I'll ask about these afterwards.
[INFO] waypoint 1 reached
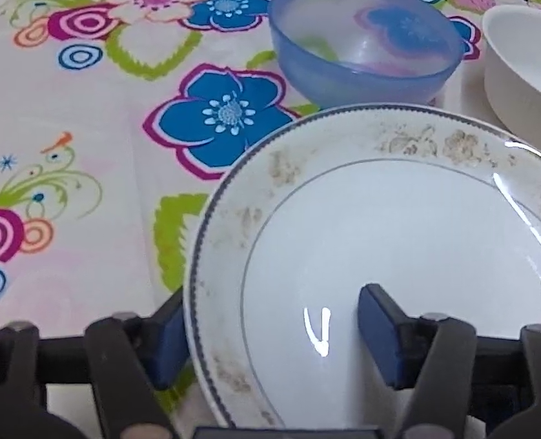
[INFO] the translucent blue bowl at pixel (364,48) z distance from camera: 27.5 centimeters.
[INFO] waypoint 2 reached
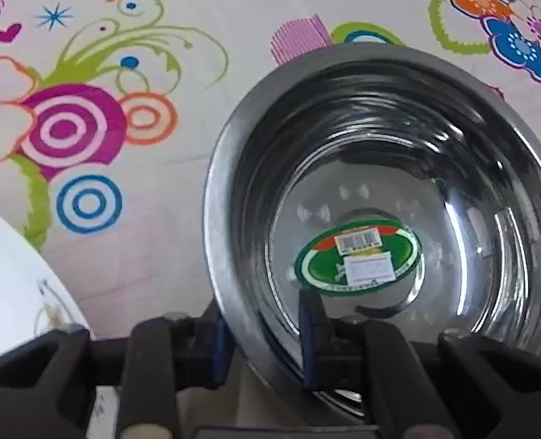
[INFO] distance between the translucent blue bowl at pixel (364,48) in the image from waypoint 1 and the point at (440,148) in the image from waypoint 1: 11.3 centimeters.
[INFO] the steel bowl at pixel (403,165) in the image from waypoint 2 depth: 18.6 centimeters.
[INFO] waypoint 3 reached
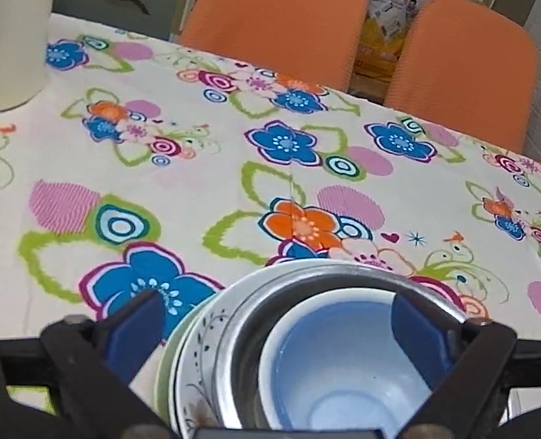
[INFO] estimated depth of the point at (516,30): 100.1 centimeters.
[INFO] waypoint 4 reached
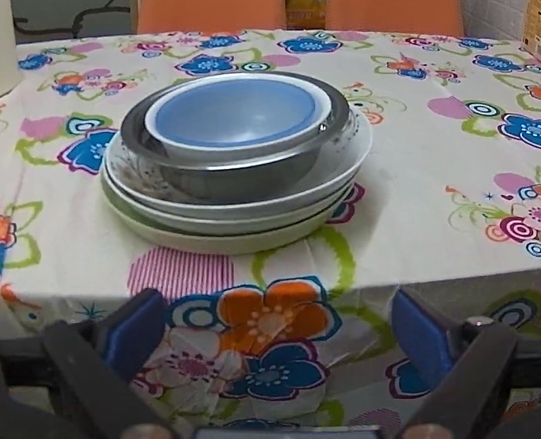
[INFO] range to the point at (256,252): 29.0 centimeters.
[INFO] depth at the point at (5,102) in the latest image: 49.5 centimeters.
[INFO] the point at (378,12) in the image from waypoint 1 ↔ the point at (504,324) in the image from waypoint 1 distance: 19.2 centimeters.
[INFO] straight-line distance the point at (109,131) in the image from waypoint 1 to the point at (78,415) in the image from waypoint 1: 13.6 centimeters.
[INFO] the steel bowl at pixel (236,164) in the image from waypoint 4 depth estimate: 25.1 centimeters.
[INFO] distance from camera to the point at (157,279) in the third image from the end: 18.4 centimeters.
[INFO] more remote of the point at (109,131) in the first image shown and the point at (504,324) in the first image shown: The point at (109,131) in the first image shown.
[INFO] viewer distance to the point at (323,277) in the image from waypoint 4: 27.2 centimeters.
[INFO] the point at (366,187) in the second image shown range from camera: 18.4 centimeters.
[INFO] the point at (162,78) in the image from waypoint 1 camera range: 24.8 centimeters.
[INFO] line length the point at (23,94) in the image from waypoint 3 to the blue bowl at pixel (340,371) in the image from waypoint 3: 35.7 centimeters.
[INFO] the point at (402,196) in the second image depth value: 18.7 centimeters.
